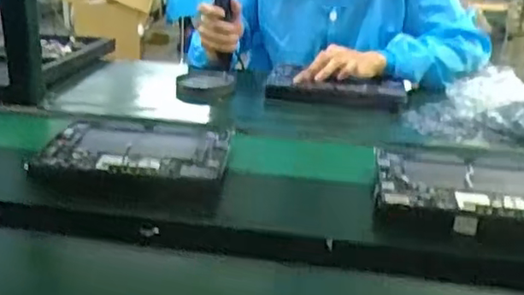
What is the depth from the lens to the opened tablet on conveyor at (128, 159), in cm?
84.0
